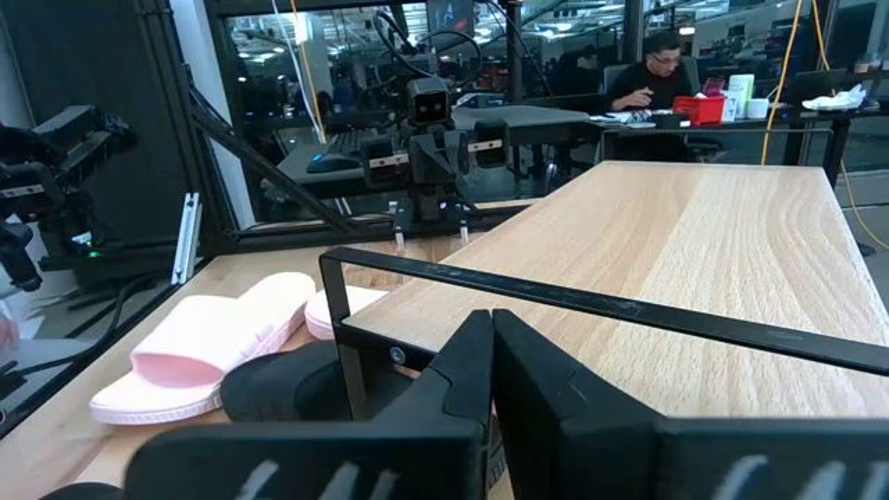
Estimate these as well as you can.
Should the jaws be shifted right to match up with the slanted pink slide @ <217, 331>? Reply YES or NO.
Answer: NO.
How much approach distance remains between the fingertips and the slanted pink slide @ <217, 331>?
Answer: That'd be 0.248 m.
